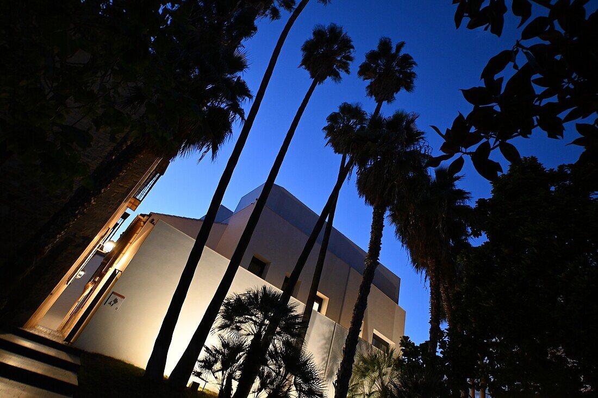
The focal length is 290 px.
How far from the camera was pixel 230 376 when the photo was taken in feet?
22.2

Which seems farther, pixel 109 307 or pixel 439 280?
pixel 439 280

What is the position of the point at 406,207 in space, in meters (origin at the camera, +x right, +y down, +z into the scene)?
(4.34, 0.35, 11.58)

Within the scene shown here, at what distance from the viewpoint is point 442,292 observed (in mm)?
13633

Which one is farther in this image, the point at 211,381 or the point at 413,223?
the point at 413,223

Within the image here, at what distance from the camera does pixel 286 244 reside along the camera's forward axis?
1806 centimetres

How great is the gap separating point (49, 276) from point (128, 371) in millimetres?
3371

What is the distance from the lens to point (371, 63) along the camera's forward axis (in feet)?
55.5

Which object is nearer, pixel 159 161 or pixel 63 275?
pixel 63 275

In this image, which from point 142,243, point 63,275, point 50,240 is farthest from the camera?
point 142,243

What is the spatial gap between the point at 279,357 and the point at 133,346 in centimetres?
530

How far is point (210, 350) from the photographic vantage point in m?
7.70

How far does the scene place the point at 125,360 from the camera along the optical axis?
28.8ft

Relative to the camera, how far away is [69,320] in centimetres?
1211

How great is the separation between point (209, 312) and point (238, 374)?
2.01 m

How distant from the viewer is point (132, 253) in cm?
1037

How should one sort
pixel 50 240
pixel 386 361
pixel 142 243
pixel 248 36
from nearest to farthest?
pixel 50 240
pixel 142 243
pixel 248 36
pixel 386 361

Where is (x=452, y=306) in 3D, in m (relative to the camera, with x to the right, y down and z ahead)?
(4.27, 2.99, 8.00)

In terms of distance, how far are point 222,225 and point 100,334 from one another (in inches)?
417

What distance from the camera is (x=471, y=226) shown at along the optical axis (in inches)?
420

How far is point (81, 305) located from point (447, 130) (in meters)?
16.0

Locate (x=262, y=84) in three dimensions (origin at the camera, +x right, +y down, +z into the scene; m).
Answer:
(-1.49, -4.73, 11.87)

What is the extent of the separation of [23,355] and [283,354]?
17.2 ft
